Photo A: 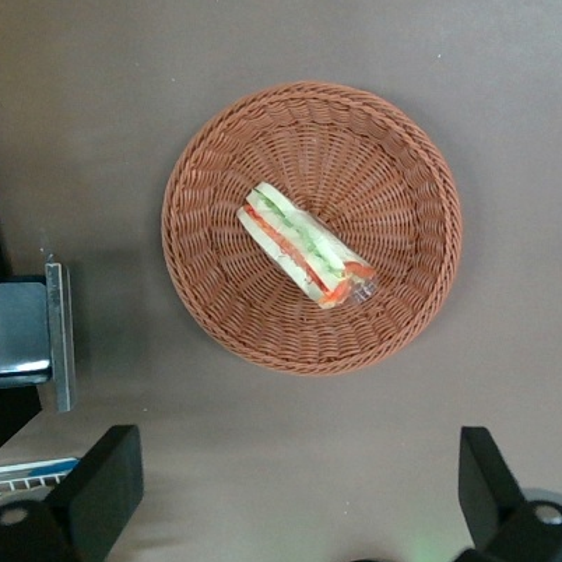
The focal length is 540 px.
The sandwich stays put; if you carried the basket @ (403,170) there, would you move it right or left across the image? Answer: left
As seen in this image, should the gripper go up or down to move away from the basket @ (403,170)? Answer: down
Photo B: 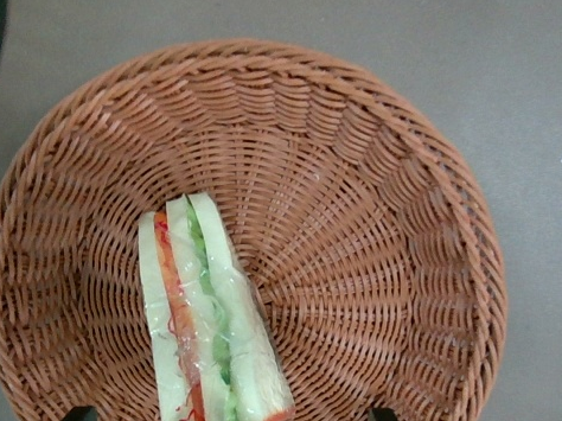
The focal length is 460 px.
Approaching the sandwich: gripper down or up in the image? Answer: up
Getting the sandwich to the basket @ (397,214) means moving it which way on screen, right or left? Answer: right
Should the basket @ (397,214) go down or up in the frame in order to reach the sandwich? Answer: down
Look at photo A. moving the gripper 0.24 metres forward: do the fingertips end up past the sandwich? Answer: No.
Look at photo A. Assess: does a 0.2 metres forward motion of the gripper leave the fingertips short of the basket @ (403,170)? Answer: Yes.
